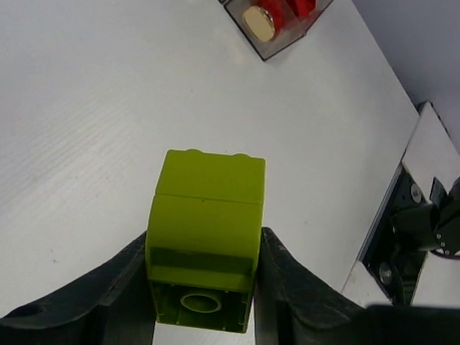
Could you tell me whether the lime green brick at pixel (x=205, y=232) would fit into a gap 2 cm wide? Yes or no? No
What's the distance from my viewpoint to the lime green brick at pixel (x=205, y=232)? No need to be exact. 11 cm, roughly.
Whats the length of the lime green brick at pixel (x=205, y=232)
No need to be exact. I'd guess 6 cm.
